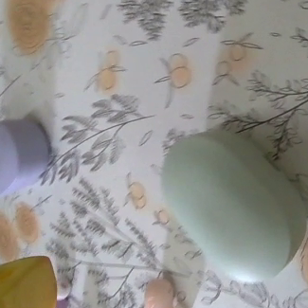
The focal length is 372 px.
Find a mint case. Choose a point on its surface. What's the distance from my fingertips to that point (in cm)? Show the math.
Where the fingertips would meet: at (200, 273), depth: about 9.3 cm
Mint case: at (233, 204), depth: about 12.9 cm
Ahead = object depth - fingertip depth = 12.9 - 9.3 = 3.6 cm
Right of the fingertips: about 1.2 cm
Down from the fingertips: about -1.1 cm
Distance = sqrt(ahead^2 + right^2 + down^2) = sqrt(3.6^2 + 1.2^2 + (-1.1)^2) = 4.0 cm
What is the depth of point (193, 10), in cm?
15.6
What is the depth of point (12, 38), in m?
0.237
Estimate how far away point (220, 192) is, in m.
0.131
